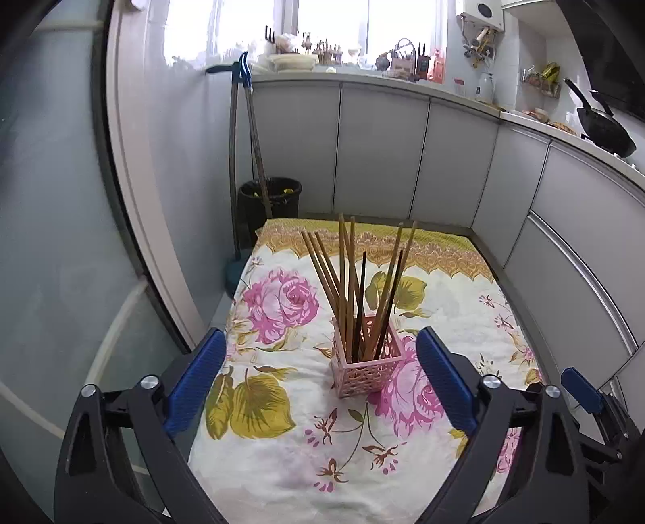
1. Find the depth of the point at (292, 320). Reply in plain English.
The point at (292, 320) is at a depth of 419 mm.
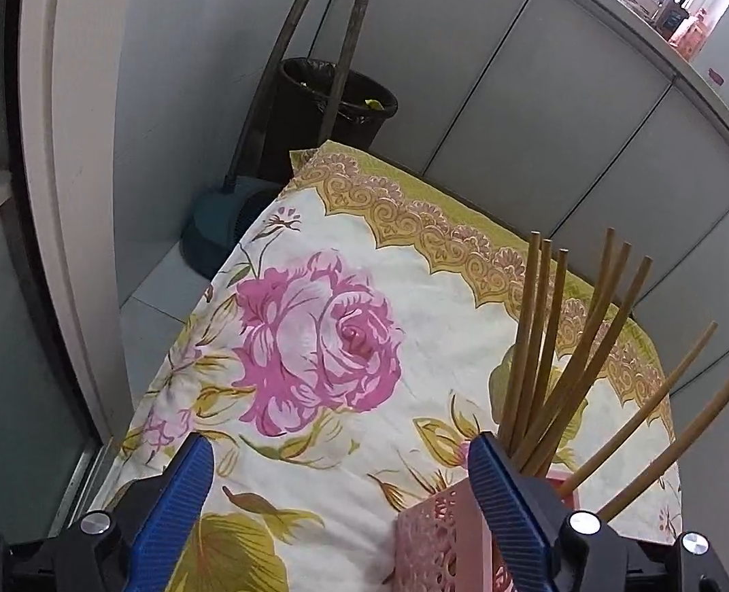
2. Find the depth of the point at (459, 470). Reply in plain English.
The point at (459, 470) is at a depth of 296 mm.
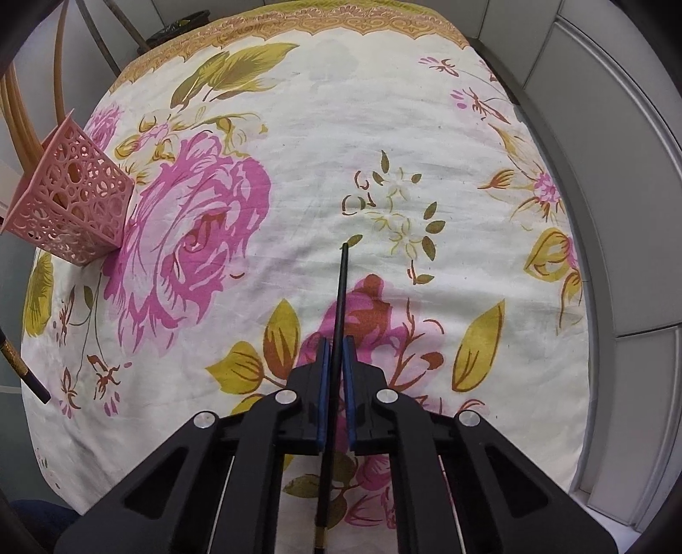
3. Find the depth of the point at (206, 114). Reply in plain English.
The point at (206, 114) is at a depth of 180 mm.
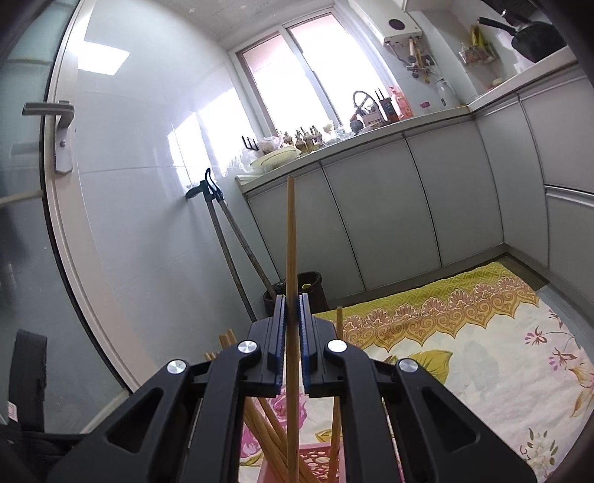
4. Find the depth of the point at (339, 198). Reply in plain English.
The point at (339, 198) is at a depth of 968 mm.
